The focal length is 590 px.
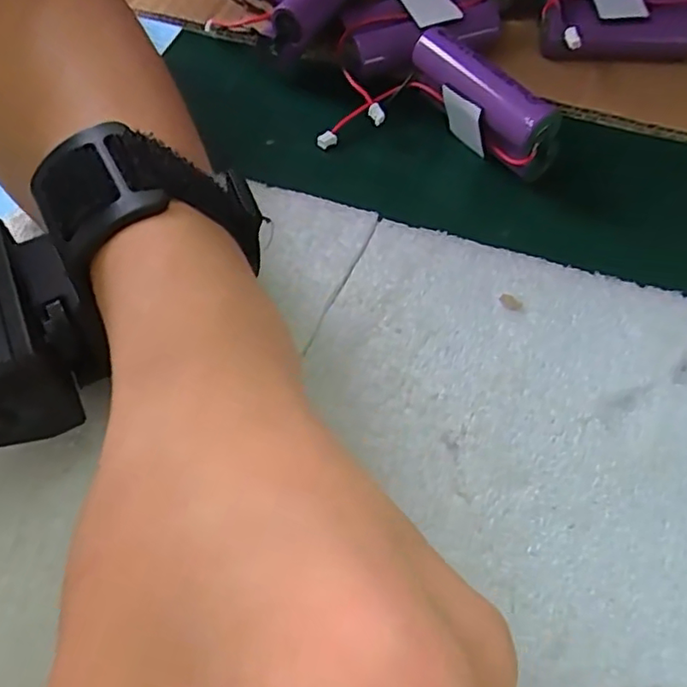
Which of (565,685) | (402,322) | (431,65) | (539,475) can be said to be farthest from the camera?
(431,65)

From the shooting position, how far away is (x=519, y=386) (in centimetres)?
18.4

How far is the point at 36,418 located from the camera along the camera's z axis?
0.531 ft

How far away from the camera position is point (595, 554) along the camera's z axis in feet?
0.53

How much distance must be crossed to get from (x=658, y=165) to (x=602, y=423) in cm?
13.5

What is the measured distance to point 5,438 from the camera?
161 millimetres

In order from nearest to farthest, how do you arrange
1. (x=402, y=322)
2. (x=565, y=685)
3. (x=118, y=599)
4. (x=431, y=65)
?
(x=118, y=599)
(x=565, y=685)
(x=402, y=322)
(x=431, y=65)

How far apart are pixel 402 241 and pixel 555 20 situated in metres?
0.13

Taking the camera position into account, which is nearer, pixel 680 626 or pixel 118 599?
pixel 118 599

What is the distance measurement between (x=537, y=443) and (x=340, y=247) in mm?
95

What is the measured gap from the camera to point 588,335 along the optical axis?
7.55 inches

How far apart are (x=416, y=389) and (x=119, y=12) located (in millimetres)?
173

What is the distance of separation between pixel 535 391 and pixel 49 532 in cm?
14.9

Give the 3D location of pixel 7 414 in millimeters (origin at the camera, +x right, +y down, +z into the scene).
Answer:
(-89, 19, 157)

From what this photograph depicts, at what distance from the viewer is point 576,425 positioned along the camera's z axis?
17.7 centimetres

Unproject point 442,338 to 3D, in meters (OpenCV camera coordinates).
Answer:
(0.032, -0.002, 0.194)

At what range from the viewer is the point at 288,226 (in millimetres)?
218

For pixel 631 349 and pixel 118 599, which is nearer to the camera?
pixel 118 599

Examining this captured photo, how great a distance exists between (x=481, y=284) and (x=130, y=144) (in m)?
0.12

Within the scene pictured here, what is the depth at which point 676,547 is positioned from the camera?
159 millimetres

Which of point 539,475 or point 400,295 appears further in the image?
point 400,295

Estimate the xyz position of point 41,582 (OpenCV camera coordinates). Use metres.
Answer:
(-0.083, 0.065, 0.161)

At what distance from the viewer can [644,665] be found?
0.15 metres
